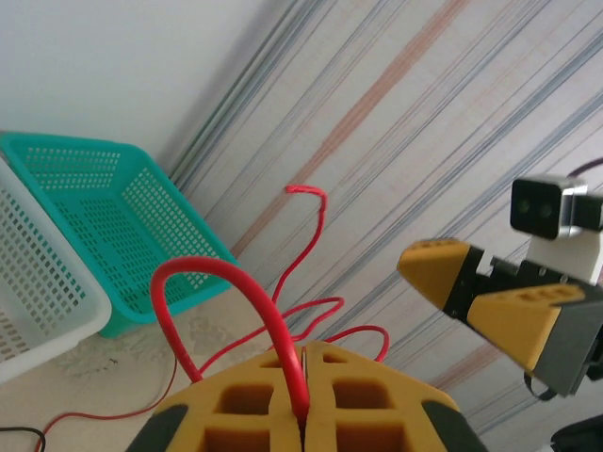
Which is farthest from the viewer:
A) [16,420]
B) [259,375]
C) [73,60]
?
[73,60]

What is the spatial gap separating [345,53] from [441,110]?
230 mm

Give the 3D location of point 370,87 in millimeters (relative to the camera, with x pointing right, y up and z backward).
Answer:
(149, 279, -748)

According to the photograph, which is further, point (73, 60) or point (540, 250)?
point (73, 60)

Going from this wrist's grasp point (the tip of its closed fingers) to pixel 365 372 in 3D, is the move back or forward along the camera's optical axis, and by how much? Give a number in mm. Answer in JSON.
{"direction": "back", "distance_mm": 21}

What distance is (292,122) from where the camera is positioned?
82.1 centimetres

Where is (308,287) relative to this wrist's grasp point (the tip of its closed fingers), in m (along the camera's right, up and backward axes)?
(0.024, -0.114, -0.760)

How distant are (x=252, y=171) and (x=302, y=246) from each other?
214 mm

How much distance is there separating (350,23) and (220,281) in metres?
0.577

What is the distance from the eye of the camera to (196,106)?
0.899 metres

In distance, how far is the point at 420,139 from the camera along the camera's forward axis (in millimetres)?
725

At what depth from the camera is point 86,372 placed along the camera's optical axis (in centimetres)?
46.5

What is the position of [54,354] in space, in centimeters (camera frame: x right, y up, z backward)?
(-23.9, -12.9, -35.7)

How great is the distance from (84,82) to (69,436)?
0.547 m

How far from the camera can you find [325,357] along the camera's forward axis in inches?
3.21

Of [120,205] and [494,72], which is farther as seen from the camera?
[120,205]

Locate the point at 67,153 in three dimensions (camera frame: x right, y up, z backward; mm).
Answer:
(-384, 118, -606)

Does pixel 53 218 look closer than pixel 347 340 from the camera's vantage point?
Yes

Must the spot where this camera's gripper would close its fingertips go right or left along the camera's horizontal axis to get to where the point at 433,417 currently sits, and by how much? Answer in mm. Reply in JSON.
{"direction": "right", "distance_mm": 21}

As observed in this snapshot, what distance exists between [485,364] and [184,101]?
34.14 inches

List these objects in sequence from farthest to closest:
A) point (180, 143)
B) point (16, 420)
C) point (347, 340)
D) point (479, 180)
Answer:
1. point (180, 143)
2. point (347, 340)
3. point (479, 180)
4. point (16, 420)

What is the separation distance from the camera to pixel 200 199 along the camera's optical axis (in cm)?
94.3

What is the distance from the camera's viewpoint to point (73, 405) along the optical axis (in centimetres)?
43.1

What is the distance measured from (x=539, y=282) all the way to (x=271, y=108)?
27.40 inches

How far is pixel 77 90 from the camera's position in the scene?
0.637 m

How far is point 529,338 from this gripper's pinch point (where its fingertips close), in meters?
0.156

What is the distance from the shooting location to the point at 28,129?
0.627m
